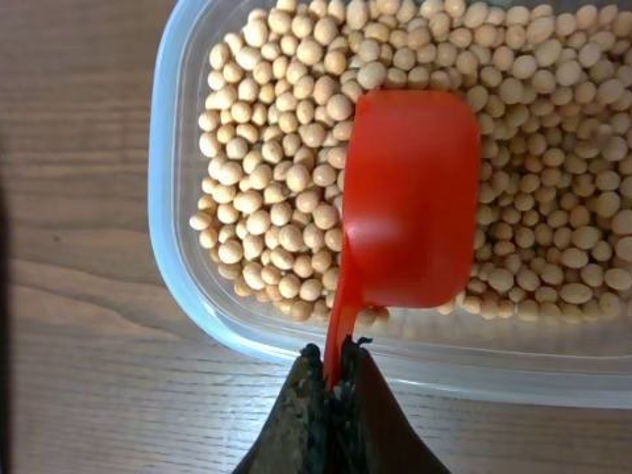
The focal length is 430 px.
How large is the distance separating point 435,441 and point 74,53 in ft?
0.815

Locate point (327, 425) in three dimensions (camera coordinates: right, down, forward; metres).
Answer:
(0.002, 0.030, 0.069)

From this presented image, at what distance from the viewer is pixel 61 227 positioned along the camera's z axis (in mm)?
217

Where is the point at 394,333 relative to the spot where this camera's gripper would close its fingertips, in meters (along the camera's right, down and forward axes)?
(0.032, 0.006, 0.084)

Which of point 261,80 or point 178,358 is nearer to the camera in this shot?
point 261,80

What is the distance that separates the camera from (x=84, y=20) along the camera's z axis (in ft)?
0.686

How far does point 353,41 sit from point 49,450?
0.818 ft

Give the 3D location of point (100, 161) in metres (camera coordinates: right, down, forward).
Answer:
(-0.106, -0.037, 0.210)

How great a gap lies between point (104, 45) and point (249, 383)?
17.7 cm

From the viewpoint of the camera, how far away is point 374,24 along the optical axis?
12.3 cm

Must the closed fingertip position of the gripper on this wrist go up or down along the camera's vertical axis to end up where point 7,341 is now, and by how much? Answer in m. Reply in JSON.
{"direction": "down", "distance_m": 0.022}

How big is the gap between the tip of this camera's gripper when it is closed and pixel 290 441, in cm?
3.2

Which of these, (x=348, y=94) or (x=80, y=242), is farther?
(x=80, y=242)

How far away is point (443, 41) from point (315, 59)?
0.122ft

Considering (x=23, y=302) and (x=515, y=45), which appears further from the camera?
(x=23, y=302)

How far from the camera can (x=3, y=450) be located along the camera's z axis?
0.231 m

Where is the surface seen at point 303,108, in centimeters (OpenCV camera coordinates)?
(-0.4, -3.7, 12.4)

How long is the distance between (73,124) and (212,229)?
132 mm

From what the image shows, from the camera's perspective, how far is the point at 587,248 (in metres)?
0.125

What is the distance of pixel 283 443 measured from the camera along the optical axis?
0.064 meters

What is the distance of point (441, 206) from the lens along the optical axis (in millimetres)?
101

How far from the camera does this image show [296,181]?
123mm

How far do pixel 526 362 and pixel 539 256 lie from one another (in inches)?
2.33

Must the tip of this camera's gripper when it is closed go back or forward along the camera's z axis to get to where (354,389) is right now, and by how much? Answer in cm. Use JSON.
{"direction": "back", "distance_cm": 2.2}

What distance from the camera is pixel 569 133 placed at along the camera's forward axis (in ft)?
0.404
